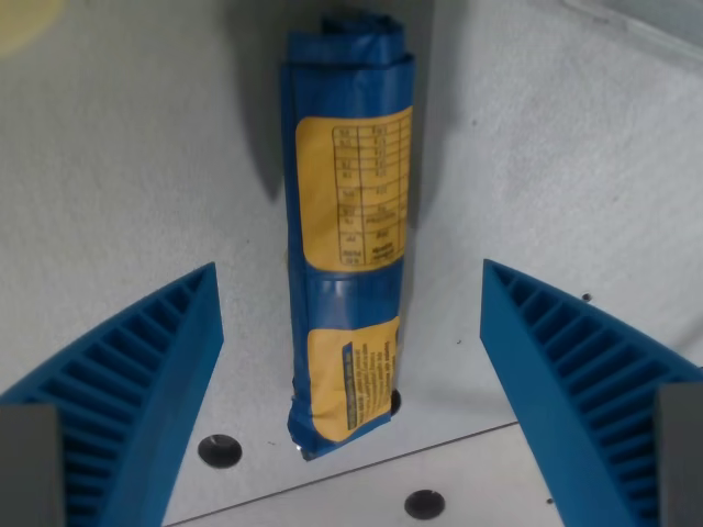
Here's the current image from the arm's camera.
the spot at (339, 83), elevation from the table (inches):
1.2
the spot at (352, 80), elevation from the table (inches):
1.2
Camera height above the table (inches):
8.4
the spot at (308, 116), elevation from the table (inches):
1.0
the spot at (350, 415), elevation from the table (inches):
1.1
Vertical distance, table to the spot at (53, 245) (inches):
0.0
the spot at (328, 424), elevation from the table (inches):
1.1
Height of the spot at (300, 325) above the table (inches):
0.9
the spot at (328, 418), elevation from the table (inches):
1.1
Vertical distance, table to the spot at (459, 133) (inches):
0.0
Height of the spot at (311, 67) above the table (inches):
1.0
